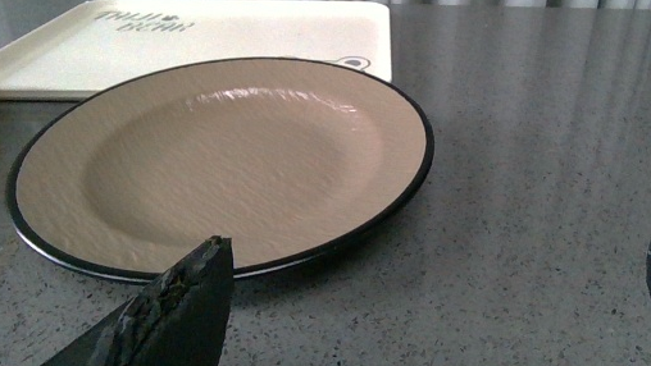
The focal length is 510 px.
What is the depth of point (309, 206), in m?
0.28
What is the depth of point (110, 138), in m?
0.31
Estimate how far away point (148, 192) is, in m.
0.29
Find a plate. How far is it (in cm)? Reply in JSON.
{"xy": [281, 156], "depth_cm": 32.5}
